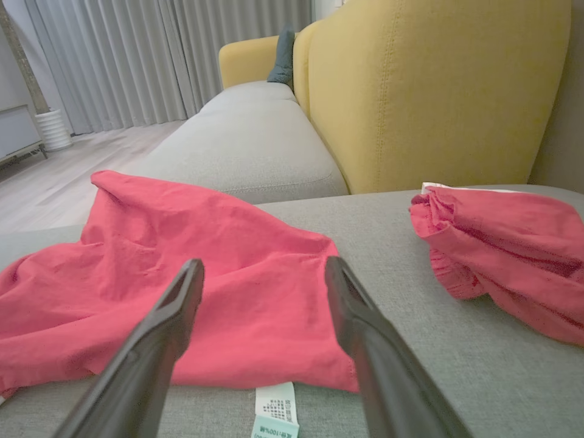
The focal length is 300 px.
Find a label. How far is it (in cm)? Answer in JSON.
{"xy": [277, 410], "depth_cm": 18.5}
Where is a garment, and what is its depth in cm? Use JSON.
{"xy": [114, 274], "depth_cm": 28.2}
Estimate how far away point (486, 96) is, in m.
0.452
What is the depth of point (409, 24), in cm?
42.6
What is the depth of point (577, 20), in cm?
42.6
